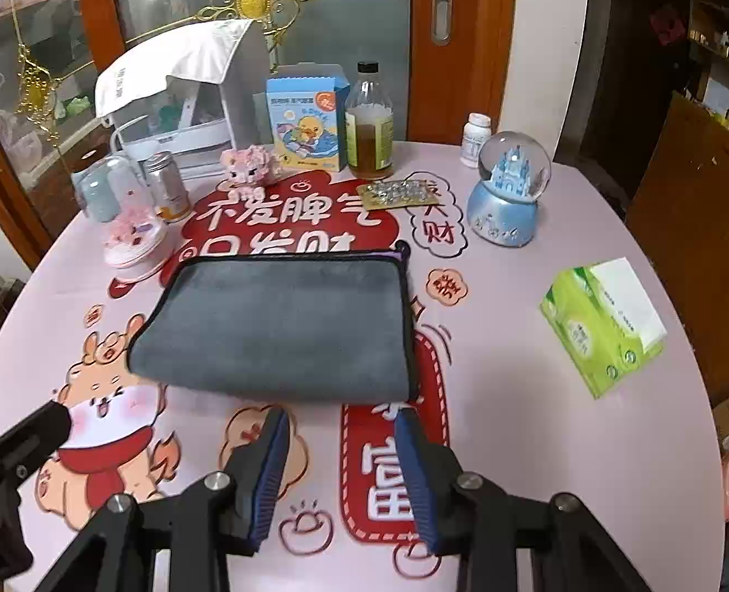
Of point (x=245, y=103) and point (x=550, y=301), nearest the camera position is point (x=550, y=301).
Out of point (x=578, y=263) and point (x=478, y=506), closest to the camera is point (x=478, y=506).
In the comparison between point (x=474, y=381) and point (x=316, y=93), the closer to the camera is point (x=474, y=381).
